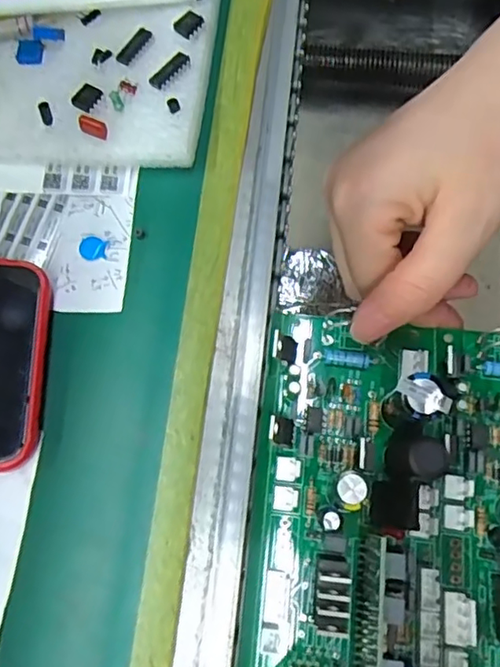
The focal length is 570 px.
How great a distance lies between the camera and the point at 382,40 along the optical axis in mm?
400

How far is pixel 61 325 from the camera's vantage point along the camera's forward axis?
220 millimetres

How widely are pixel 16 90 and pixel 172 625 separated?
0.21 meters

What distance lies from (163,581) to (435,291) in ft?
0.42

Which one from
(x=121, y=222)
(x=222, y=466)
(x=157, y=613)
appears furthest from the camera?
(x=121, y=222)

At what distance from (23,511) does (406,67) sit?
0.32 metres

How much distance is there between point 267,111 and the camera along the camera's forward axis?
24.9 cm

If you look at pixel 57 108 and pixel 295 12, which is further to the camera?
pixel 295 12

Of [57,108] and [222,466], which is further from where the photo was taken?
[57,108]

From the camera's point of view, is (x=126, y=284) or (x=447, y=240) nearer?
(x=447, y=240)

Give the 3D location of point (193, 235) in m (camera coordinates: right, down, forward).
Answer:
(-0.022, -0.039, 0.223)

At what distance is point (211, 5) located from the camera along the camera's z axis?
0.25m

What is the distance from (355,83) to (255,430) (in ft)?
0.90

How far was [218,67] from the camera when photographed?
0.25 m

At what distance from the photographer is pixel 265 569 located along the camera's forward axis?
0.20 m

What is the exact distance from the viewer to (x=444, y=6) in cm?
40.0

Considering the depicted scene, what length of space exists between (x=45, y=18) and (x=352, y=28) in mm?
238

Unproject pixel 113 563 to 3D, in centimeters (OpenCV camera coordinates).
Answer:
(-4.6, 7.7, 19.2)

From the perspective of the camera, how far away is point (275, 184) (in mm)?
241

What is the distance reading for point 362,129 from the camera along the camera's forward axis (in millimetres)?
376

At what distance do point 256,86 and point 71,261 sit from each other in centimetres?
11.0

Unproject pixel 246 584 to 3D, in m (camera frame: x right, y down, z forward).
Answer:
(-0.001, 0.087, 0.200)

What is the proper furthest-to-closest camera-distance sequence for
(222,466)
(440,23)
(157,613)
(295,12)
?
(440,23), (295,12), (222,466), (157,613)
